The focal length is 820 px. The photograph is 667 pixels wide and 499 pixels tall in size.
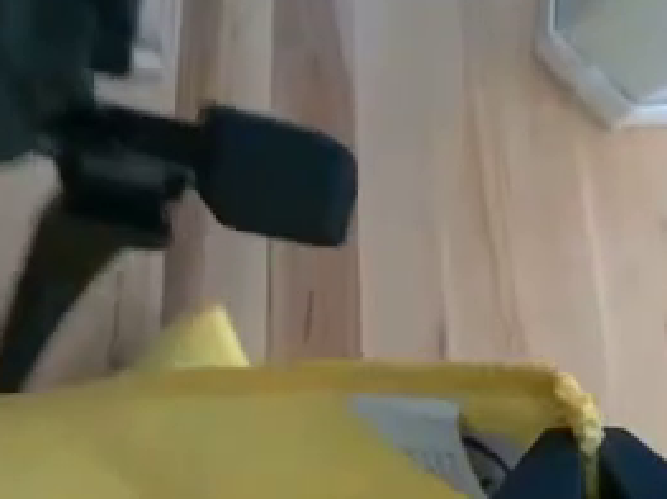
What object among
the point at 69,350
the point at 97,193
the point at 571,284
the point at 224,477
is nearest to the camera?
the point at 224,477

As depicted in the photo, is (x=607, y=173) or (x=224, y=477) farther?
(x=607, y=173)

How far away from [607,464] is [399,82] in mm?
392

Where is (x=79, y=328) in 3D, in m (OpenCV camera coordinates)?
(-0.098, 0.033, 0.357)

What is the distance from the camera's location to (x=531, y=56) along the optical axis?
497 millimetres

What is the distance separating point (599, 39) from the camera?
0.45 meters

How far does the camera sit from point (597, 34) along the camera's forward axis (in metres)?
0.45

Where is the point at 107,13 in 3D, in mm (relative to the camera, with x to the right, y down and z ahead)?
(-46, -50, 195)

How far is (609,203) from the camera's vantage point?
462 millimetres

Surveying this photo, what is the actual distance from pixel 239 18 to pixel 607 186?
220 mm

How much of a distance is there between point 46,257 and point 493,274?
0.823 ft

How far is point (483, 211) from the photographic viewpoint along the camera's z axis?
1.425ft

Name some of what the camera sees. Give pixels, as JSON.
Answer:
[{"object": "bright yellow microfiber towel", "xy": [196, 497]}]

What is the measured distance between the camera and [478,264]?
0.42m

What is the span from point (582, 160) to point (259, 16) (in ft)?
0.63

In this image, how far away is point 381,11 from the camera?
0.48 metres

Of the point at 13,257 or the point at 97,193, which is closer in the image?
the point at 97,193

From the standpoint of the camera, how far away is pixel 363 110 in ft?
1.46
